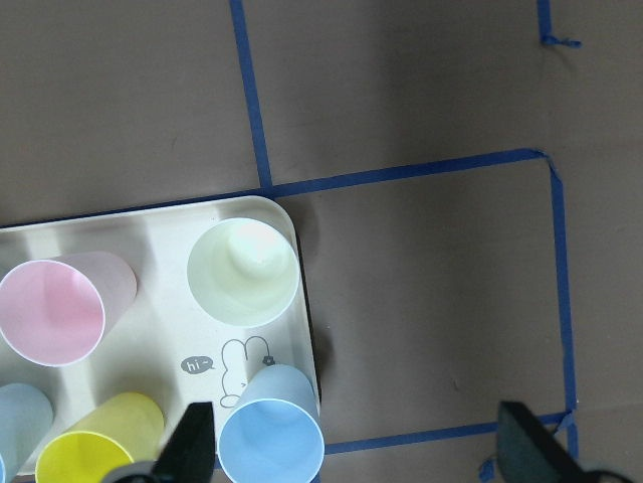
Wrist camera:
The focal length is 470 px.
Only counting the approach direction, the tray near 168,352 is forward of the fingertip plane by 24.4 cm.
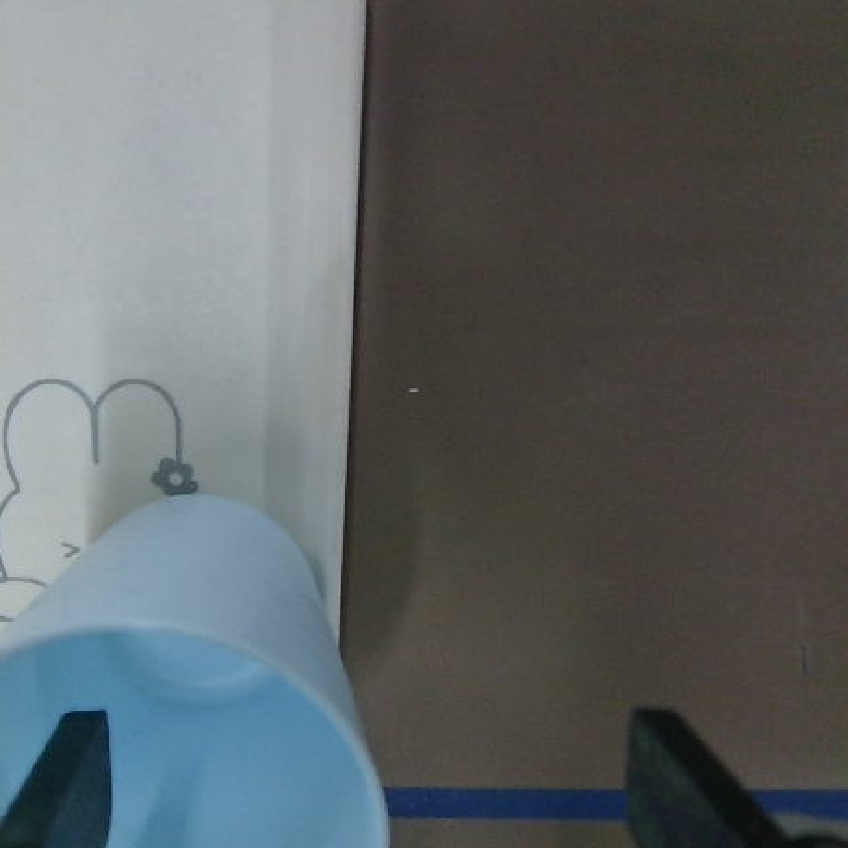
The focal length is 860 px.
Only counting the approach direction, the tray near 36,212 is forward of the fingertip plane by 4.1 cm.
